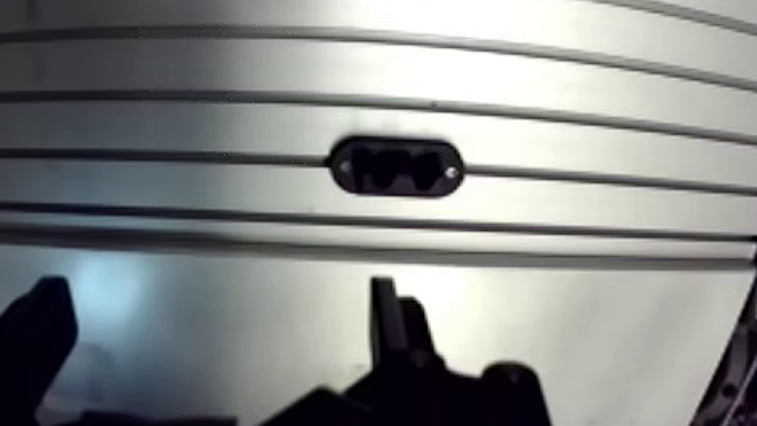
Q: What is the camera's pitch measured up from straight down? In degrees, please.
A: 24
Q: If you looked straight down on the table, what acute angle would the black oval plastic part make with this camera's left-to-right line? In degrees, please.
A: 2
